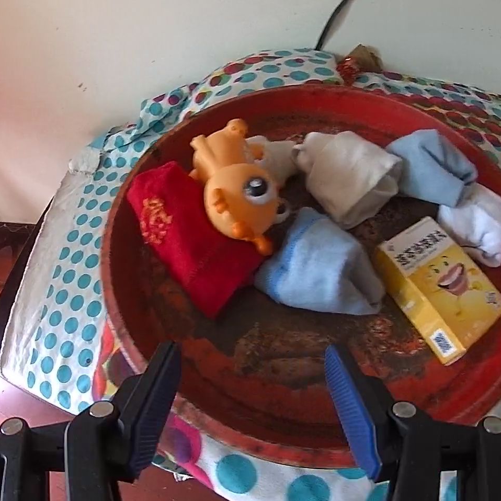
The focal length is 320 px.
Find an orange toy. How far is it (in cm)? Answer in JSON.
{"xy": [237, 197], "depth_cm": 17.4}
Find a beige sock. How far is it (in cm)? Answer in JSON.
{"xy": [352, 177], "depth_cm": 20.8}
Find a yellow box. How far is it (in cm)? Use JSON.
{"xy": [441, 286], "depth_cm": 16.8}
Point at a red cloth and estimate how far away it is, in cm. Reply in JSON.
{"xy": [184, 239], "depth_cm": 18.8}
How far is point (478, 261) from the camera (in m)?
0.199
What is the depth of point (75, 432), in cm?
6.2
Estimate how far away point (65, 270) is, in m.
0.432
